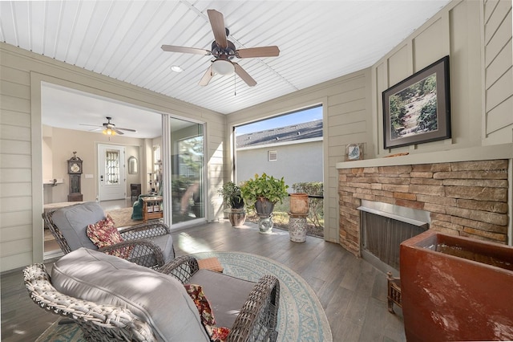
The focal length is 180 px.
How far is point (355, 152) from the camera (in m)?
2.906
